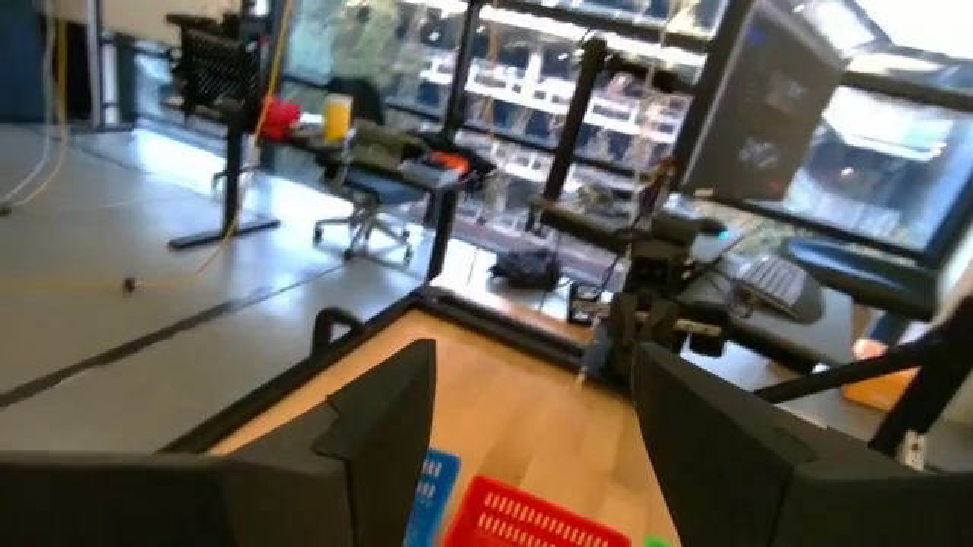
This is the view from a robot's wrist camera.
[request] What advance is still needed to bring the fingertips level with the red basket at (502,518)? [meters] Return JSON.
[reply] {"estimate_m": 0.249}
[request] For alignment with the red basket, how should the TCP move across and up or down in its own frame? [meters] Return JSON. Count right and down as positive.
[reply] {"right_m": -0.001, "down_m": 0.304}
